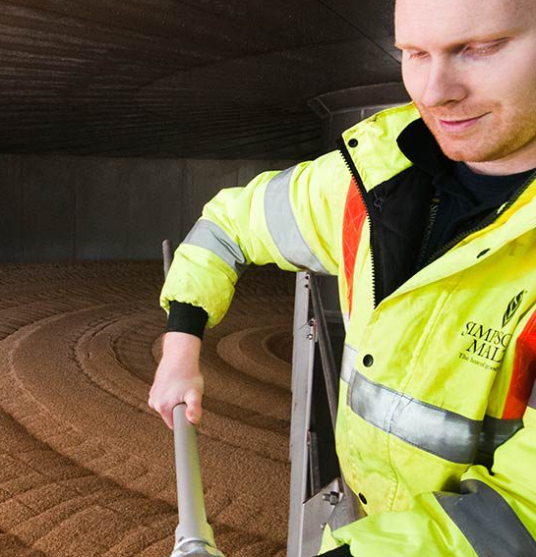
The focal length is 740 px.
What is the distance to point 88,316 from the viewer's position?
336 inches

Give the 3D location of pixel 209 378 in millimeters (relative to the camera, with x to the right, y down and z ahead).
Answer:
(-476, 820, 6069)

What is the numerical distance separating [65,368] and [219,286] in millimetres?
4816

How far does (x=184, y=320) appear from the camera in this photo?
1635 millimetres

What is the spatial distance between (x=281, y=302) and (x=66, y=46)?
536 centimetres

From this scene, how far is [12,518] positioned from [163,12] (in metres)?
3.09

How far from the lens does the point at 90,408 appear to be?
205 inches

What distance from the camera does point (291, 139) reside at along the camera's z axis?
13117 mm

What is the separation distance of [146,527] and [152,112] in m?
6.74

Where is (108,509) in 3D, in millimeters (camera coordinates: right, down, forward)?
(-803, 1165, 3723)

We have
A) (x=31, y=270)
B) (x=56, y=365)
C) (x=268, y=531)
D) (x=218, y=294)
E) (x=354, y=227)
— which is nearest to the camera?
(x=354, y=227)

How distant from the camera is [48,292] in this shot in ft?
34.1

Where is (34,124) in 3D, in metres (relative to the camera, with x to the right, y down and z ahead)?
(-3.16, -2.09, 9.97)

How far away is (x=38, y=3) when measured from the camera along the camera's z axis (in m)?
4.38

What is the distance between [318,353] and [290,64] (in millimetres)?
4232

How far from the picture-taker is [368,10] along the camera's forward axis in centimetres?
450

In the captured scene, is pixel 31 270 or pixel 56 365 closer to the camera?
pixel 56 365

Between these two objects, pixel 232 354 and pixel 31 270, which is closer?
pixel 232 354

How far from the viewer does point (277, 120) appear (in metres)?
10.6

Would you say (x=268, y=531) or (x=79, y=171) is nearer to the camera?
(x=268, y=531)

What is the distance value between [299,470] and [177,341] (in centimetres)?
114

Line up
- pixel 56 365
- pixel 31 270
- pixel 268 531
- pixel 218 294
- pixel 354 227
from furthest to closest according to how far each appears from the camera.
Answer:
pixel 31 270, pixel 56 365, pixel 268 531, pixel 218 294, pixel 354 227

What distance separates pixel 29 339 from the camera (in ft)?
23.6
